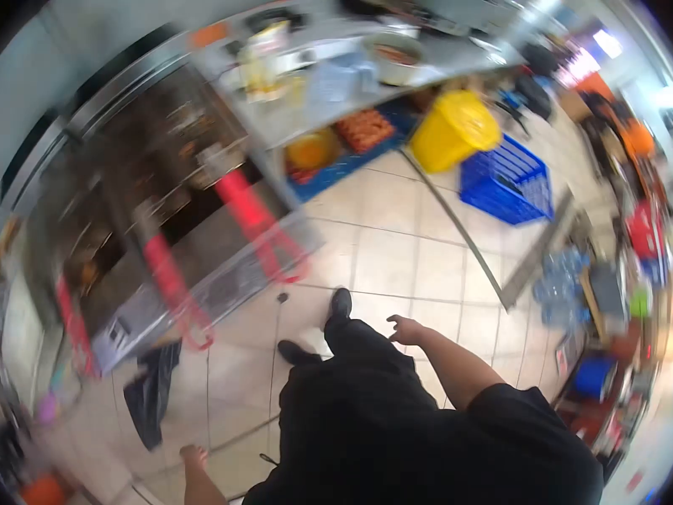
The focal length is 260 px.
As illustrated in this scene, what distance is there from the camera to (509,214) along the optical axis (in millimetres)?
1712

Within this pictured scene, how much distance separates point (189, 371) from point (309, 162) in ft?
4.92

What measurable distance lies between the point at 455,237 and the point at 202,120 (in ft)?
5.28

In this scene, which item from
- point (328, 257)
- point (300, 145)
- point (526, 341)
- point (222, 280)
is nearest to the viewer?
point (222, 280)

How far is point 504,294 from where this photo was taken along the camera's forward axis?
1.70m

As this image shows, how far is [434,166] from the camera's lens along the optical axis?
4.884 feet

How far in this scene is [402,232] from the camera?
1581mm

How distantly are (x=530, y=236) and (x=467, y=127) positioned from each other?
4.153ft

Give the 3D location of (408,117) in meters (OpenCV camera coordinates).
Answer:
(0.472, -0.887, 1.483)

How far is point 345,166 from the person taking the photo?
1.53 metres

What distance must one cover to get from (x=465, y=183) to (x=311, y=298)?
1.39 metres

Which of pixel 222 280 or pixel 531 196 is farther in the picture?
pixel 531 196

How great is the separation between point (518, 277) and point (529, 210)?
554mm

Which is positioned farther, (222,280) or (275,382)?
(275,382)

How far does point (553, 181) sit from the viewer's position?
6.389 ft

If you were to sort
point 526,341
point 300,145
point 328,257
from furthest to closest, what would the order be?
point 526,341 → point 328,257 → point 300,145

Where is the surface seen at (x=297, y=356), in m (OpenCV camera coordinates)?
(-0.229, 0.611, 1.421)

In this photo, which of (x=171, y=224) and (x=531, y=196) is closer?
(x=171, y=224)

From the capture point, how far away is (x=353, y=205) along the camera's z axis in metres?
1.57

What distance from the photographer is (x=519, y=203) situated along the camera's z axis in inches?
62.38

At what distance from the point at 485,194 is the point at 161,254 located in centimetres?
199.4

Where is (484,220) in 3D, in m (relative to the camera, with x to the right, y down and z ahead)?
(1.147, -0.261, 1.762)

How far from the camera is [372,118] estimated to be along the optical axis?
1401 mm
